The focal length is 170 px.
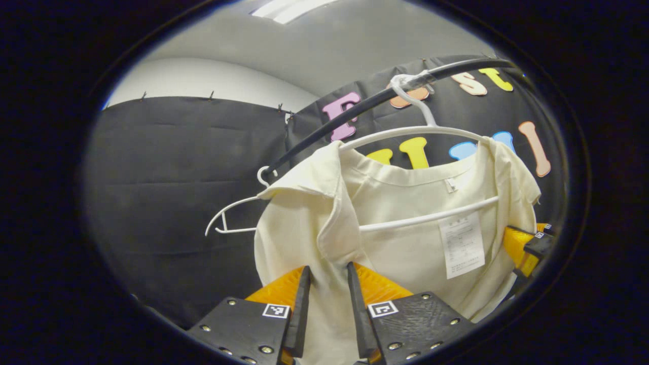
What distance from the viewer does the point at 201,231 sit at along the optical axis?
56.3 centimetres

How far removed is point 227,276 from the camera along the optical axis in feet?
1.827

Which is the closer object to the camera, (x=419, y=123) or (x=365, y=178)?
(x=365, y=178)

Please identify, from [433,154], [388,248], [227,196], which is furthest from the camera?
[227,196]

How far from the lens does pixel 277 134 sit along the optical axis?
3.361ft

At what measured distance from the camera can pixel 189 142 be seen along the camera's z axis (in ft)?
1.987

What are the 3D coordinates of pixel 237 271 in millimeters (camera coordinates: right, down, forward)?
(-418, 473, 600)

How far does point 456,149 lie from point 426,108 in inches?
22.26

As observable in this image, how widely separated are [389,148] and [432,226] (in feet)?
1.989

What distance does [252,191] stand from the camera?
793 mm

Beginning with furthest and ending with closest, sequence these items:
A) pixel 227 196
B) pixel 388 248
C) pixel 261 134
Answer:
pixel 261 134 > pixel 227 196 > pixel 388 248

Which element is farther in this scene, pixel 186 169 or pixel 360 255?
pixel 186 169

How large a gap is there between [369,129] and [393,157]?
0.199 m

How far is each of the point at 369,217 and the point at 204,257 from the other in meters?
0.792

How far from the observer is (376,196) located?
134 mm

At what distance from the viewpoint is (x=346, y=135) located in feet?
2.549

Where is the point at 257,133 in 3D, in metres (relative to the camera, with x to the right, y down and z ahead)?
(-0.419, -0.376, 0.923)

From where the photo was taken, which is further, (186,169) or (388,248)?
(186,169)

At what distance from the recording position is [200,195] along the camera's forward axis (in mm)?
603

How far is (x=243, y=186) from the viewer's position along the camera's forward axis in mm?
767

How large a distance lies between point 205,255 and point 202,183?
1.294ft

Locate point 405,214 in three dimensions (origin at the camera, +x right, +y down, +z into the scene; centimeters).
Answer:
(7.0, 2.8, 12.5)

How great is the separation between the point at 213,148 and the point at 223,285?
798 mm
